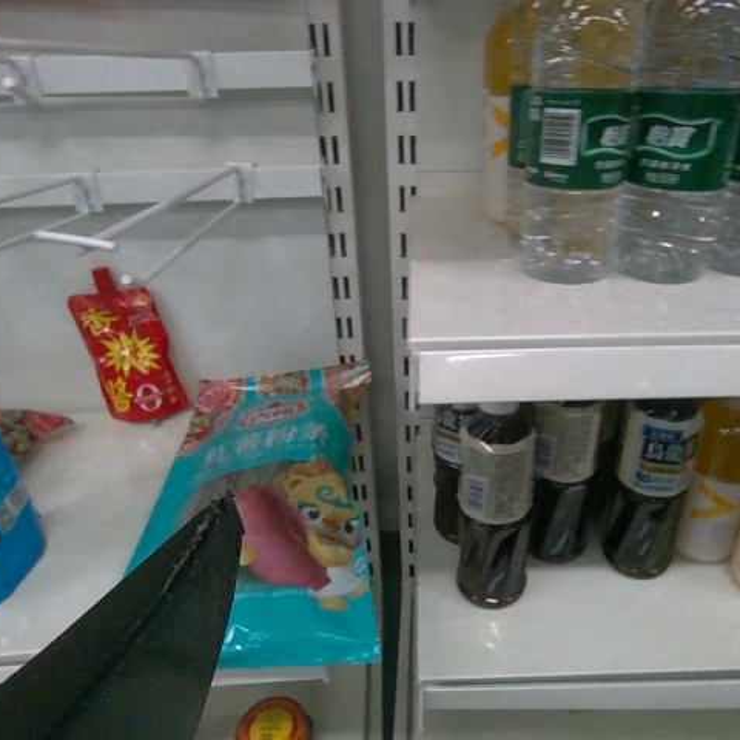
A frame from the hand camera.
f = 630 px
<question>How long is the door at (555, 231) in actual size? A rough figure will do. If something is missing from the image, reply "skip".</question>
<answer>skip</answer>
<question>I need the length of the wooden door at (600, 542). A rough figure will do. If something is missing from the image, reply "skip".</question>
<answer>skip</answer>
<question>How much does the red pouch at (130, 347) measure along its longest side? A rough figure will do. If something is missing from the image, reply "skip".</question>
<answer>18 cm</answer>
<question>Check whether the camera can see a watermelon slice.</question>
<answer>no</answer>
